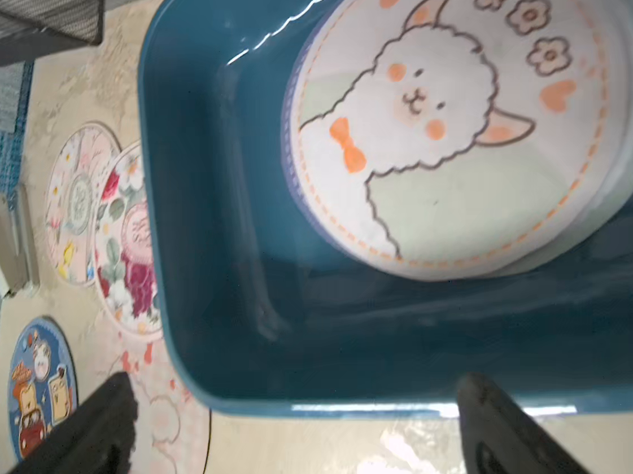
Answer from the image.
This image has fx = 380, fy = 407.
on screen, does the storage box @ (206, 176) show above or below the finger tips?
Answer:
above
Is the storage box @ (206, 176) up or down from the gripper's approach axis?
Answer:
down
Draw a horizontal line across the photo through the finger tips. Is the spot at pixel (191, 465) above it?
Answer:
no
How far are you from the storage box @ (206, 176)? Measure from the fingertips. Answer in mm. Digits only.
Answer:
213
